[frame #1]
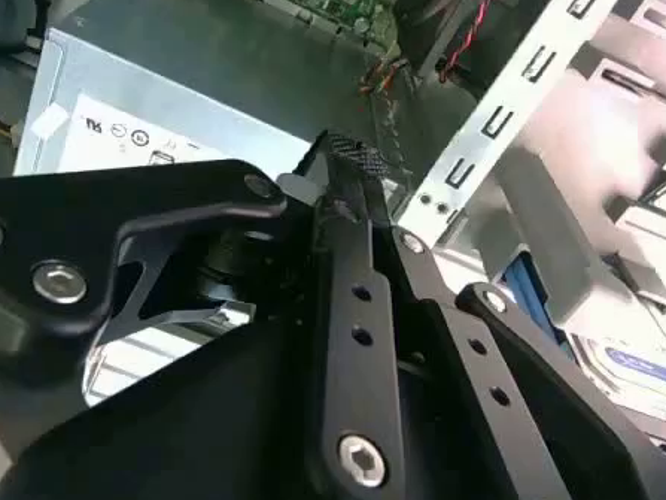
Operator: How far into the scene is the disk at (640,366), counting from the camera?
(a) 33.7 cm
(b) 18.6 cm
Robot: a
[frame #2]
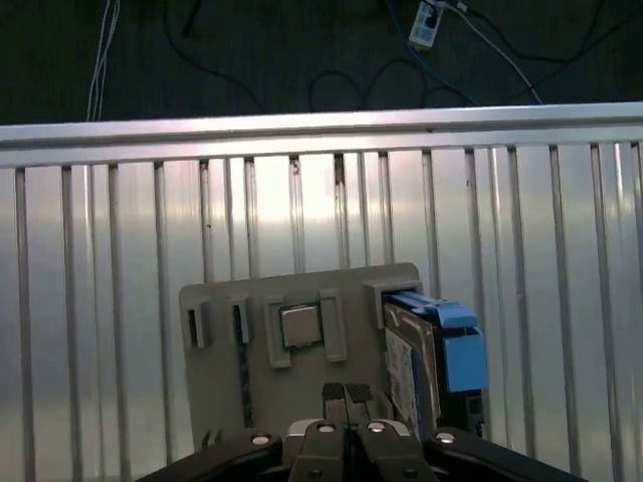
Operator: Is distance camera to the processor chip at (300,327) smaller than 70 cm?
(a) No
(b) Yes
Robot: b
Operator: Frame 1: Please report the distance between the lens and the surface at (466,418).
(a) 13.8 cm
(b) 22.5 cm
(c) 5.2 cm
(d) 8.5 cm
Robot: d
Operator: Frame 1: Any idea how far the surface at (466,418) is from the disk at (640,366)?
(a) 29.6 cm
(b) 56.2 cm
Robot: a
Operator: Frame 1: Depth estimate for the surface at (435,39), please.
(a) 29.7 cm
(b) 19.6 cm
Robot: b
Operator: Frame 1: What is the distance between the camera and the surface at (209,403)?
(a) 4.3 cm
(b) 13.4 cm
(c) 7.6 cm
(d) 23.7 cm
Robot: c
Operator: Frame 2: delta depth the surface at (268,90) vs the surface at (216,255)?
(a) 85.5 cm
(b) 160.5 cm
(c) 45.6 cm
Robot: a
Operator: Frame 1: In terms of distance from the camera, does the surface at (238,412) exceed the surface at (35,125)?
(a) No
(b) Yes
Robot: a
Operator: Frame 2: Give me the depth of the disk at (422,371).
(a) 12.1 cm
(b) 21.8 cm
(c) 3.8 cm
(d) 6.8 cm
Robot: b
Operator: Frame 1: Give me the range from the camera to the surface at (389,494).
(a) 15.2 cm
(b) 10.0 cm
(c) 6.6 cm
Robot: c
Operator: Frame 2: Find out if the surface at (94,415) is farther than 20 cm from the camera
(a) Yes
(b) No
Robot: a
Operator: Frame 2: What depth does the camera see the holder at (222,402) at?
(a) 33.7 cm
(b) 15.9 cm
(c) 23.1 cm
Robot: a
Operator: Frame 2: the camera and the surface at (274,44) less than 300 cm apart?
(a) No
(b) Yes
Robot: b
